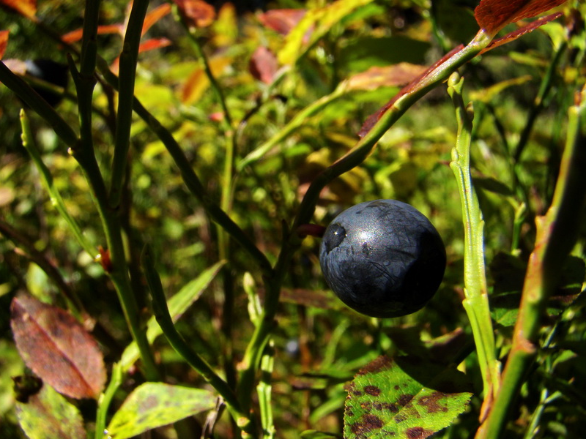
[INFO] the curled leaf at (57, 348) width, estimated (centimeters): 0.5
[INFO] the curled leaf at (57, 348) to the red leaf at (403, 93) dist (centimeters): 3.5
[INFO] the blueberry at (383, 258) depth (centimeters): 4.7
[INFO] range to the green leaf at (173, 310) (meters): 0.061
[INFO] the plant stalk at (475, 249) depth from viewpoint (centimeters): 4.1
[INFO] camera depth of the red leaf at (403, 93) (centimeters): 4.6
